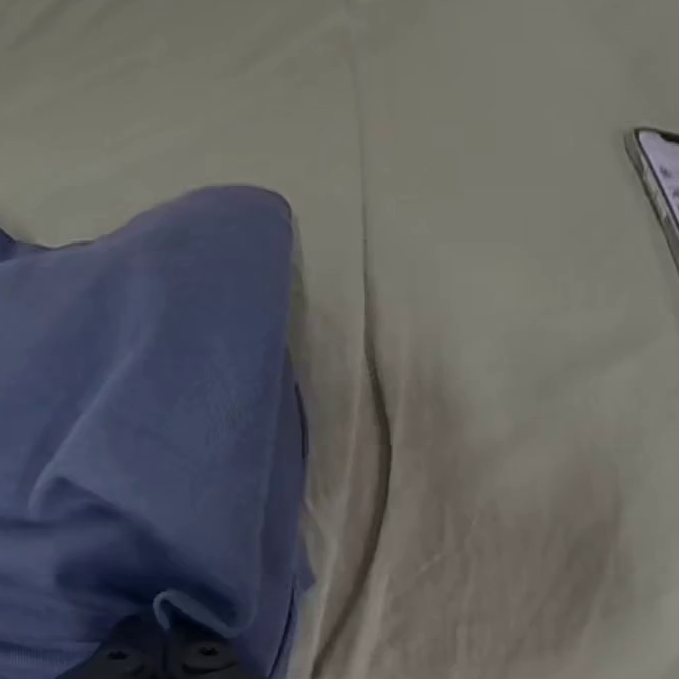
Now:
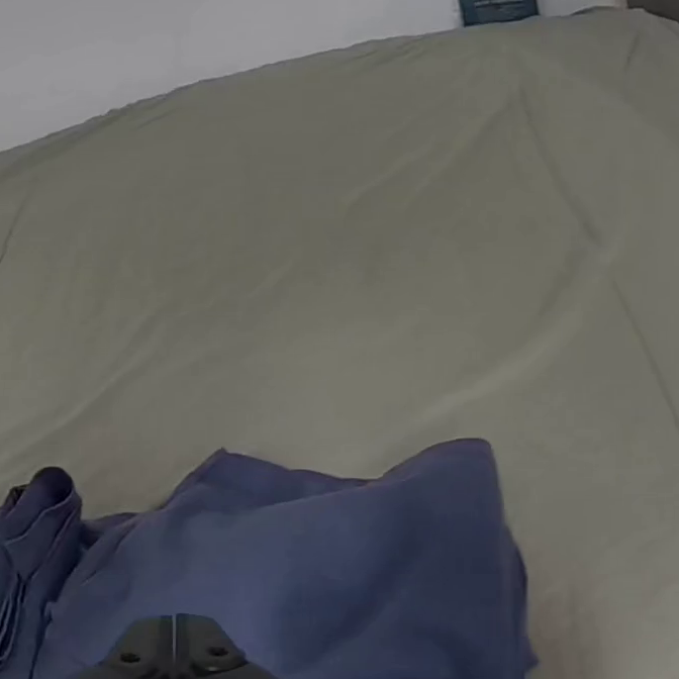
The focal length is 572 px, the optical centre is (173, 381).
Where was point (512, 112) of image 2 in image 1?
out of view
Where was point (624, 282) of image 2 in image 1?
[370, 56]
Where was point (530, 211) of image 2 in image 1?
out of view
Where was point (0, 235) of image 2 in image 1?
out of view
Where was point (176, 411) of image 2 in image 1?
out of view
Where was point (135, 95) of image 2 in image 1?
out of view
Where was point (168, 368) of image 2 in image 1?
out of view
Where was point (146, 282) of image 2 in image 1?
out of view
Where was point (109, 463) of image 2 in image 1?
out of view
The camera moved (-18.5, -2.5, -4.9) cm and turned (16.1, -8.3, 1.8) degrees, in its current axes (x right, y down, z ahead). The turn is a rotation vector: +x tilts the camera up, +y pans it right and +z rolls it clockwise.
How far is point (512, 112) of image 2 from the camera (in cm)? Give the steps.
Match in image 1: out of view, so can't triangulate
Estimated depth ≈ 52.1 cm
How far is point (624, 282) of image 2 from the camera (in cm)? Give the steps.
Match in image 1: (370, 56)
Lens distortion: too large to triangulate
Estimated depth ≈ 31.9 cm
